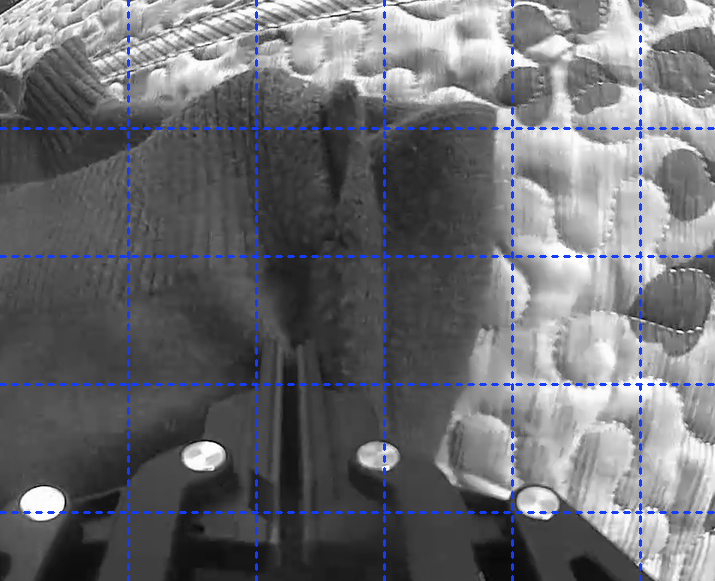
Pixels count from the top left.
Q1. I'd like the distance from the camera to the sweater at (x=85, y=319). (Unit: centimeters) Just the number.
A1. 16.5

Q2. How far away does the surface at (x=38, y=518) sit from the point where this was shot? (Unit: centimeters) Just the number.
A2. 6.0

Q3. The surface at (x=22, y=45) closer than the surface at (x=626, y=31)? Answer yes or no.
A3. No

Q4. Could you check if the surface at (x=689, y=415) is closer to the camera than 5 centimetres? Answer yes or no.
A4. No

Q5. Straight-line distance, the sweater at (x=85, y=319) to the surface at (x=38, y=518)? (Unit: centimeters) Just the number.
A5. 11.9

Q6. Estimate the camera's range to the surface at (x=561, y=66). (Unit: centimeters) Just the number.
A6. 13.6

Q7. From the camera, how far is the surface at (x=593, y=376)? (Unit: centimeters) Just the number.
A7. 12.5

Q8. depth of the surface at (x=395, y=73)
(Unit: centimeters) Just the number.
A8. 15.9

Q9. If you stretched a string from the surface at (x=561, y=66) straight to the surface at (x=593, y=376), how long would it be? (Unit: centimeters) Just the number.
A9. 8.9

